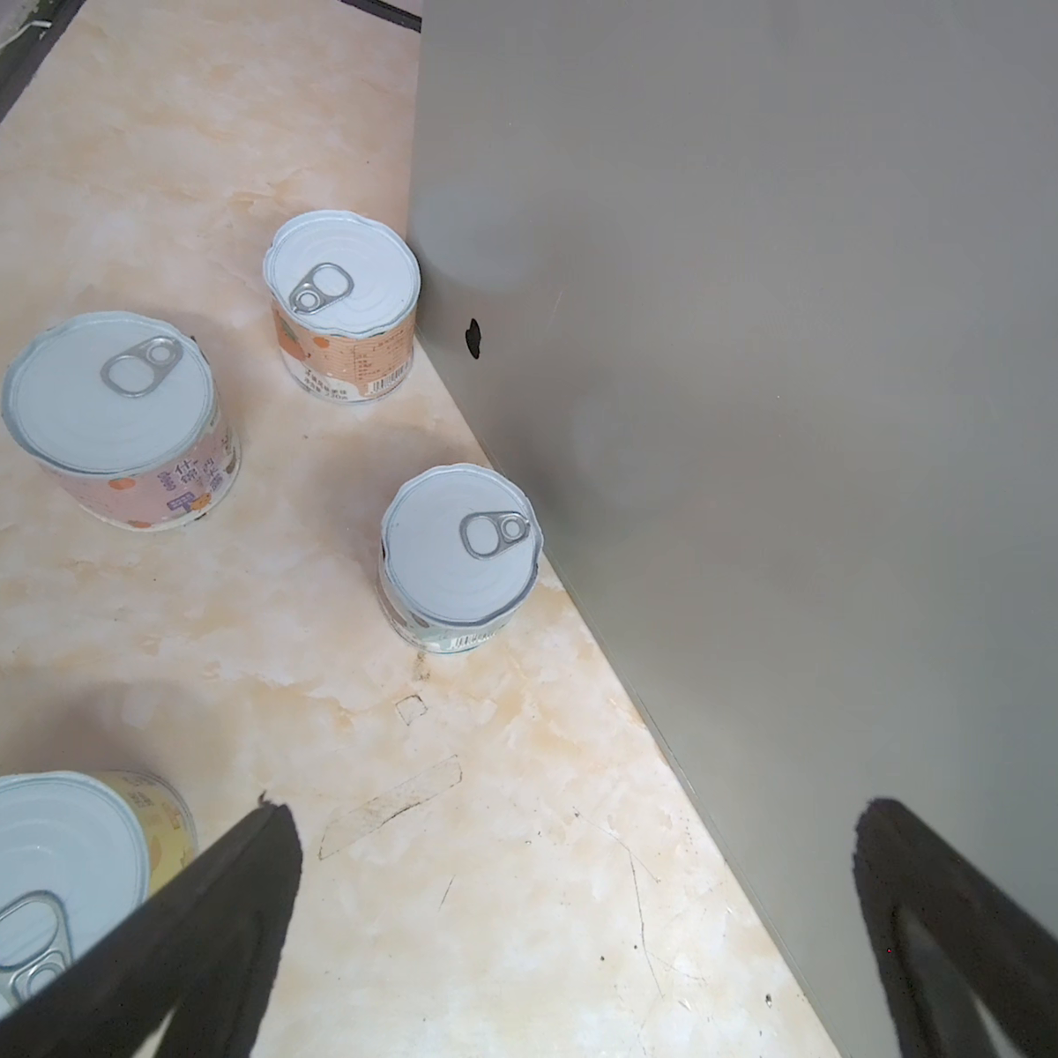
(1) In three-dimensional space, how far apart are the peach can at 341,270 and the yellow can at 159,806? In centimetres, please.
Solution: 23.7 cm
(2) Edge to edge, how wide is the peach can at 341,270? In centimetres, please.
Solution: 6.8 cm
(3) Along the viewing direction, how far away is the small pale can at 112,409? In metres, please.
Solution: 0.246 m
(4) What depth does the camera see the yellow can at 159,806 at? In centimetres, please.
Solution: 22.7 cm
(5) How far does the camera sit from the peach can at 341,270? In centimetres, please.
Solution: 30.3 cm
